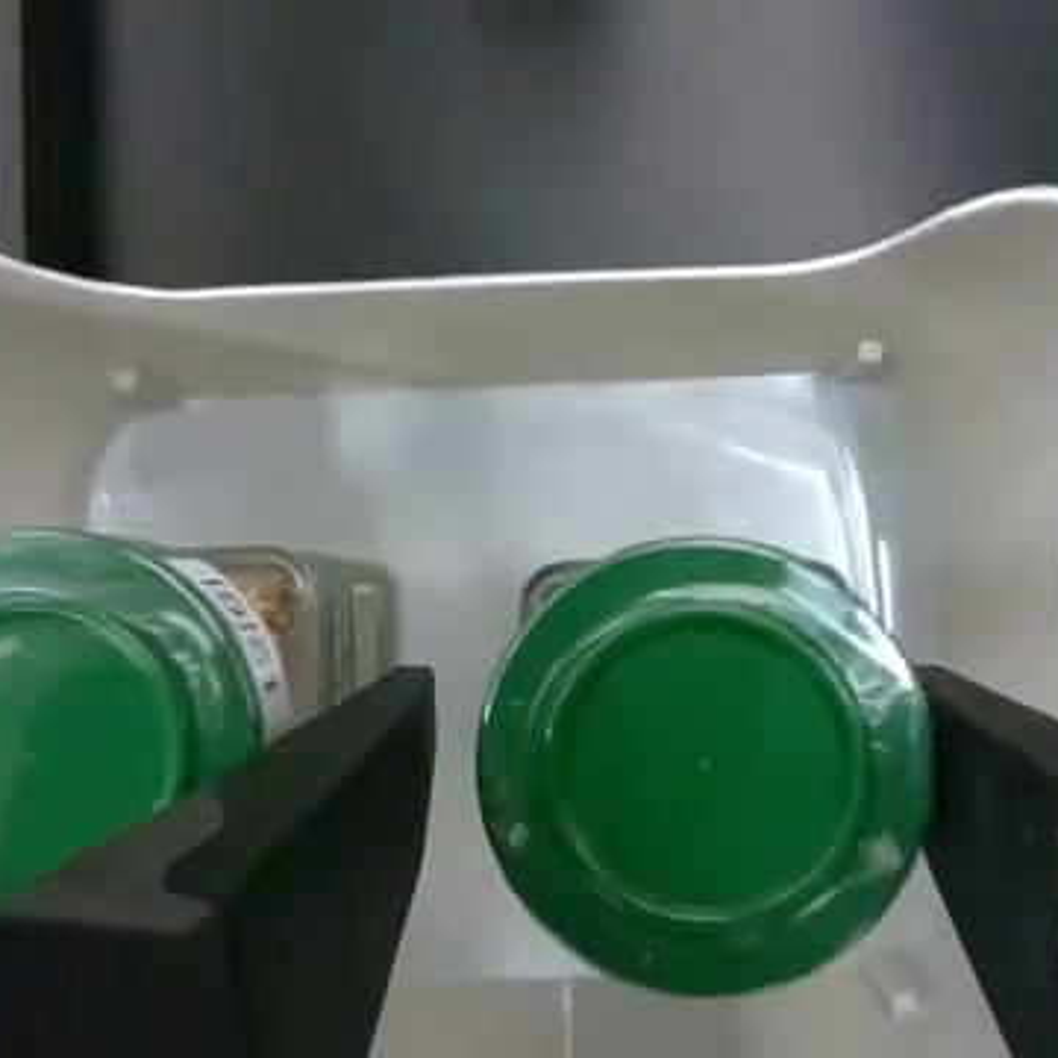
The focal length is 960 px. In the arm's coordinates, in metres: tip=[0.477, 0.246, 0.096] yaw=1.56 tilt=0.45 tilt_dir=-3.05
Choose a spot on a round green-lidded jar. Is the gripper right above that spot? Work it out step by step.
Round green-lidded jar: pixel (703, 730)
Spot straight below the gripper: (672, 703)
Offset right in the image ≈ 0.002 m
Offset up in the image ≈ -0.001 m
Image right, in the arm's axes = (cos(yaw), sin(yaw)) = (cos(1.56), sin(1.56)) = (0.011, 1.000)
Image up, in the arm's axes = (-sin(yaw), cos(yaw)) = (-1.000, 0.011)
Move = offset right × image right + offset up × image up = 0.002 × (0.011, 1.000) + (-0.001) × (-1.000, 0.011) = (0.001, 0.002) m
New position = tip + move = (0.477, 0.246) + (0.001, 0.002) = (0.478, 0.248) m
Distance to move = √(0.001² + 0.002²) = 0.002 m
Lined up (within 0.02 m)? 0.002 < 0.02, so yes
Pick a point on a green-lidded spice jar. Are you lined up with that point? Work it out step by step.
Green-lidded spice jar: pixel (77, 665)
Spot straight below the gripper: (672, 703)
Offset right in the image ≈ -0.058 m
Offset up in the image ≈ 0.005 m
Image right, in the arm's axes = (cos(yaw), sin(yaw)) = (cos(1.56), sin(1.56)) = (0.011, 1.000)
Image up, in the arm's axes = (-sin(yaw), cos(yaw)) = (-1.000, 0.011)
Move = offset right × image right + offset up × image up = -0.058 × (0.011, 1.000) + 0.005 × (-1.000, 0.011) = (-0.006, -0.058) m
New position = tip + move = (0.477, 0.246) + (-0.006, -0.058) = (0.471, 0.188) m
Distance to move = √((-0.006)² + (-0.058)²) = 0.058 m
Lined up (within 0.02 m)? 0.058 ≥ 0.02, so no
